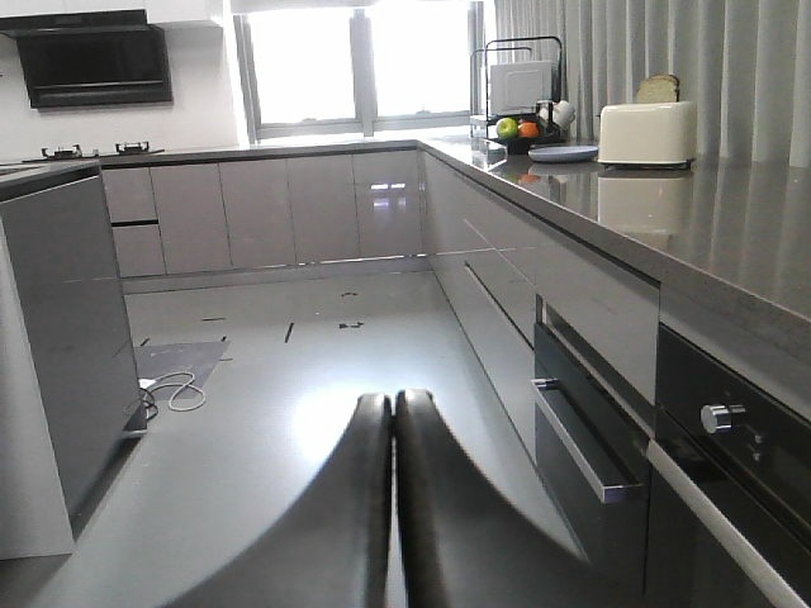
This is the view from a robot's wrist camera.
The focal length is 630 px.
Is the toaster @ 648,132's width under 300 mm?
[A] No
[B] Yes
[B] Yes
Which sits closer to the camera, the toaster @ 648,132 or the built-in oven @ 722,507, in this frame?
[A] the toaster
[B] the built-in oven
[B] the built-in oven
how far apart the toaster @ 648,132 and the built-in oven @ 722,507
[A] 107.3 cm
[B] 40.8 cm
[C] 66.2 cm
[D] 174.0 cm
[A] 107.3 cm
